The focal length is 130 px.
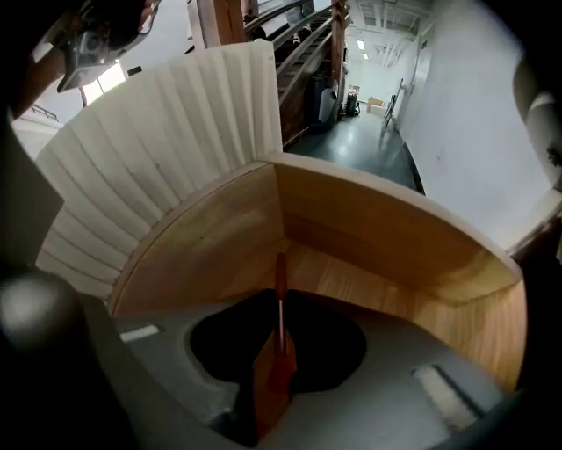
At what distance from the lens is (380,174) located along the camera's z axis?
113.7 cm

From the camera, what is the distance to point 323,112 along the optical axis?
57.85 inches

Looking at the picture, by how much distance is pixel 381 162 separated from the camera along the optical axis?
1.270 meters

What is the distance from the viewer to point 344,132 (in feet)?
5.844

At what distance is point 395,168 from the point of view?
119.7cm

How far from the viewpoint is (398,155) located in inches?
54.21

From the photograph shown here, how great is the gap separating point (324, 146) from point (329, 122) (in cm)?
69.9

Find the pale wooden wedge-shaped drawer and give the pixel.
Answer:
(378, 230)

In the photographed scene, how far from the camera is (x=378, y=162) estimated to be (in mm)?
1271

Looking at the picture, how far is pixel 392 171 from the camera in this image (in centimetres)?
116.0

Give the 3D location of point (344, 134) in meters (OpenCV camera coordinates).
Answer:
(0.963, -1.379, 1.705)

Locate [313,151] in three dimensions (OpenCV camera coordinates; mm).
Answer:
(364, -835, 1389)

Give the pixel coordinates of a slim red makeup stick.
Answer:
(280, 271)
